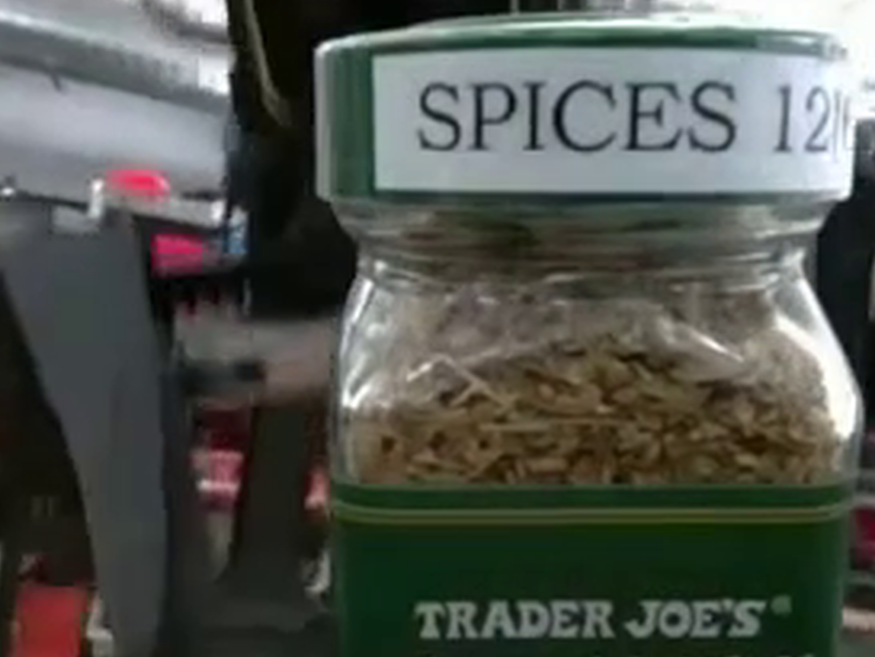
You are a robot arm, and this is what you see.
Q1. Okay, and how long is the green plastic lid?
A1. I'd guess 41 millimetres.

Q2. Can you estimate how wide the green plastic lid actually is?
A2. Around 12 millimetres across.

Q3. Give me the range from the camera to the green plastic lid.
A3. It's roughly 73 millimetres from the lens.

